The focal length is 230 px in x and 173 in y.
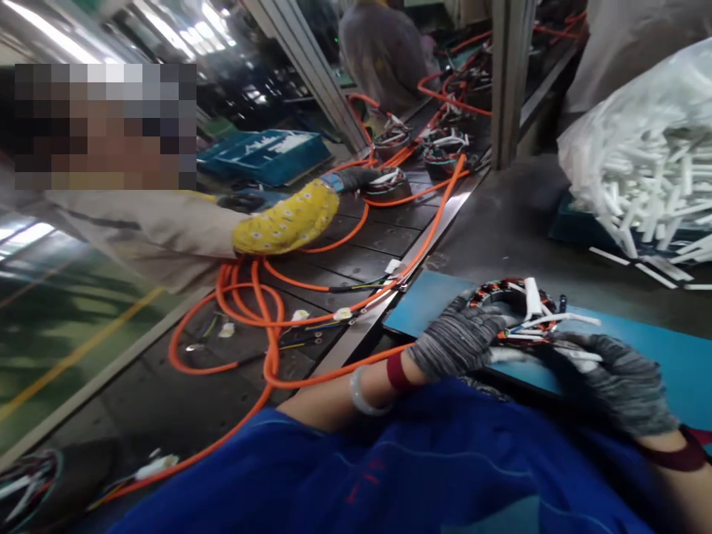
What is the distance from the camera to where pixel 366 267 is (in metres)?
0.53

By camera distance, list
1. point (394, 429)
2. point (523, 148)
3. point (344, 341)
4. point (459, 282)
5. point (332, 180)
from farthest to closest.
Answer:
point (523, 148) → point (332, 180) → point (344, 341) → point (459, 282) → point (394, 429)

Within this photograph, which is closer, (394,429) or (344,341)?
(394,429)

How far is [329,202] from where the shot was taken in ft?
1.81

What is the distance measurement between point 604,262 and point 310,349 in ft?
1.86

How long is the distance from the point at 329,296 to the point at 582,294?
467 millimetres

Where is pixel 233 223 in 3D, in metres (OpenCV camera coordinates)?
(-0.236, -0.117, 0.555)

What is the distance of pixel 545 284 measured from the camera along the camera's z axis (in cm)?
31.8

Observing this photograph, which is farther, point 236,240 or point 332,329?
point 236,240

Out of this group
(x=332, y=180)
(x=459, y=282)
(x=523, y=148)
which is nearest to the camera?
(x=459, y=282)

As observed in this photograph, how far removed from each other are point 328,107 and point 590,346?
1002mm

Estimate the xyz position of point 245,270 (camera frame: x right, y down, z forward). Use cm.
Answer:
(-28.9, 1.3, 74.4)

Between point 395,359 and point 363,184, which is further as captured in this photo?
point 363,184

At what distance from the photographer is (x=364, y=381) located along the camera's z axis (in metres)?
0.29

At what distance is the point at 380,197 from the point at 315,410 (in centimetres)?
54.7

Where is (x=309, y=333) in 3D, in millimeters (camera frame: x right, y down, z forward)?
(-84, 173, 492)

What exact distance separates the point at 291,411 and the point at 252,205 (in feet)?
2.55

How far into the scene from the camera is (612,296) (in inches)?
10.28

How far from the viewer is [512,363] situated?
0.28 metres

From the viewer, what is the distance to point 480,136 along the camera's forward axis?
613mm

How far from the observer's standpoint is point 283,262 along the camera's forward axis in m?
0.66

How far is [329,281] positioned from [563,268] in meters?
0.47

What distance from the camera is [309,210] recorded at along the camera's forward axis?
0.54m
